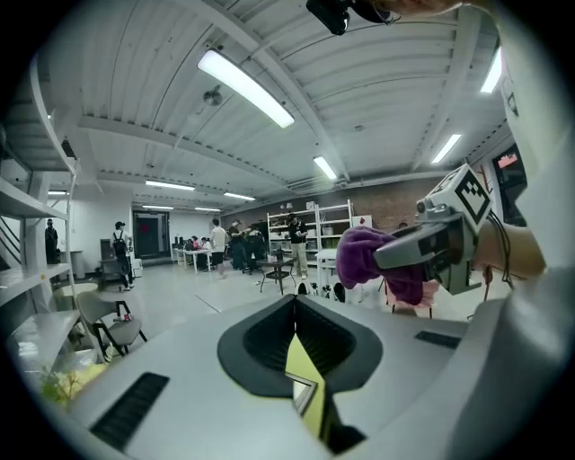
The depth of pixel (384, 197) exceeds that of pixel (347, 162) by 58 cm.
From the camera's viewpoint, the closer of pixel (238, 236) and pixel (227, 172) is pixel (227, 172).
Relative to the camera, pixel (291, 199) sits at a depth of 517 cm.
Looking through the camera, pixel (294, 287) is about 280 cm away.
The z-distance from the camera to pixel (225, 155) is 252 cm.
The distance separating pixel (384, 197) and pixel (291, 199) is roughly 328 cm.
As the crow flies, pixel (238, 236) to pixel (225, 155) is 245 cm.
